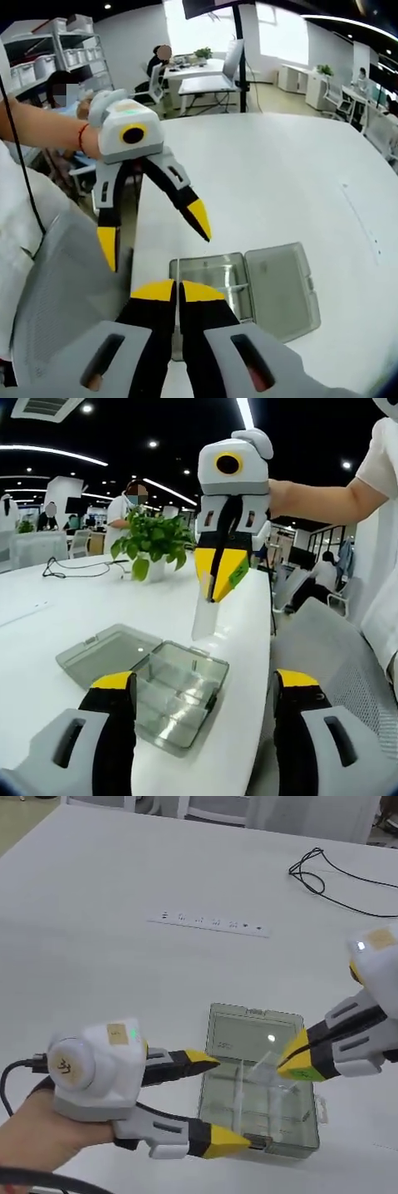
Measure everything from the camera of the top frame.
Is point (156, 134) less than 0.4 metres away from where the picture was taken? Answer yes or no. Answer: yes
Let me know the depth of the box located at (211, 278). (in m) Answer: 0.276 metres
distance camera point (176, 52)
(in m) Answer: 3.111 metres
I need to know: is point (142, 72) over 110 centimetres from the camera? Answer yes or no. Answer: yes
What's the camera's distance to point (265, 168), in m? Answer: 0.450 metres
